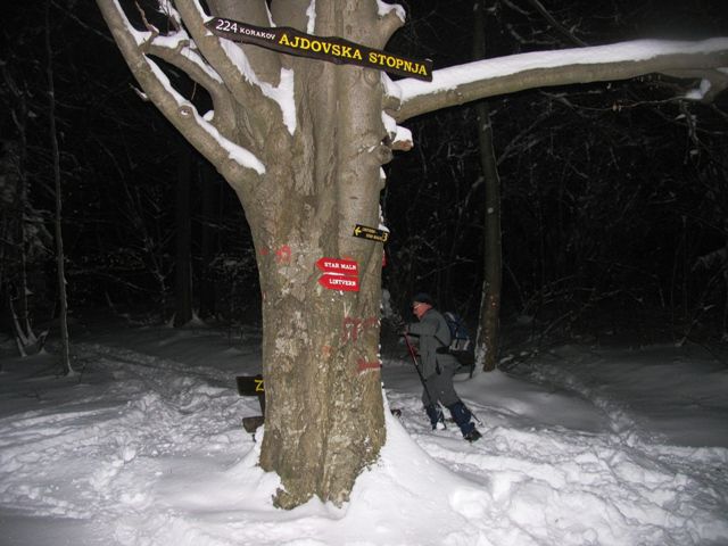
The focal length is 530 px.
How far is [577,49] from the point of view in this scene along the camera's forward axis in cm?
447

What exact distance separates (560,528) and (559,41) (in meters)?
7.99

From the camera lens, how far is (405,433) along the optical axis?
4.66 m

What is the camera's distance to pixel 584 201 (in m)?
15.2

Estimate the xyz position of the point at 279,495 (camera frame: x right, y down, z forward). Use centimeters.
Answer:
(-67, 175, 415)

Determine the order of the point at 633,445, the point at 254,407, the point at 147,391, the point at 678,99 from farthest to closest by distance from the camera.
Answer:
the point at 147,391, the point at 254,407, the point at 633,445, the point at 678,99

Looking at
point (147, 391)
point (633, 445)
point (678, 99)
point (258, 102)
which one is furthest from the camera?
point (147, 391)

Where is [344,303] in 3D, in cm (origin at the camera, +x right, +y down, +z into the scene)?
(-15, 23, 411)

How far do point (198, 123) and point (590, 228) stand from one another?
13.8 meters

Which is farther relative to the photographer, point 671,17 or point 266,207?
point 671,17

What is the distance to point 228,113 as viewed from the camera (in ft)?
14.1

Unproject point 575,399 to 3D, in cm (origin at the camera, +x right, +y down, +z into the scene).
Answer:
(350, 210, 877)

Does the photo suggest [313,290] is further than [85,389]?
No

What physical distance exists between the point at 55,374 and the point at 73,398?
332 cm

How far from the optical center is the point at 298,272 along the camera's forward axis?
13.3 ft

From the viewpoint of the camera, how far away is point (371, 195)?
4207mm

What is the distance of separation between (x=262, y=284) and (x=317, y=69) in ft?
5.72

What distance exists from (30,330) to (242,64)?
14767 mm

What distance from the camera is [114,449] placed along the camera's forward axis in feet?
19.1

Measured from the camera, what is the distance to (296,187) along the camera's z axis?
4.10m

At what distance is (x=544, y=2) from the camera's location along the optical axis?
11.3 m

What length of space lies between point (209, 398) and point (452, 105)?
623 centimetres

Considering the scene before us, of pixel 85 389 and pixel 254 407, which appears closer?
pixel 254 407
